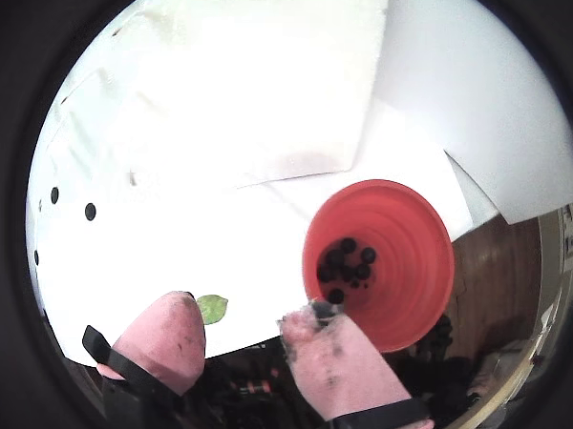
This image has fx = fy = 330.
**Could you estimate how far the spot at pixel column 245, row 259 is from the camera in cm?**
It's roughly 12.3 centimetres from the lens.

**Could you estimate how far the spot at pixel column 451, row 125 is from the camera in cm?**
It's roughly 13.6 centimetres from the lens.

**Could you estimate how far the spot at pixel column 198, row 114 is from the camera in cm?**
It's roughly 13.1 centimetres from the lens.

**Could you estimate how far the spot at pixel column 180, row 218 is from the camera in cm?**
It's roughly 12.5 centimetres from the lens.

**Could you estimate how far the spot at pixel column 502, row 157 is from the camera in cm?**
It's roughly 13.6 centimetres from the lens.

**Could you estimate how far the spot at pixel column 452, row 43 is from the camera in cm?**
It's roughly 13.8 centimetres from the lens.

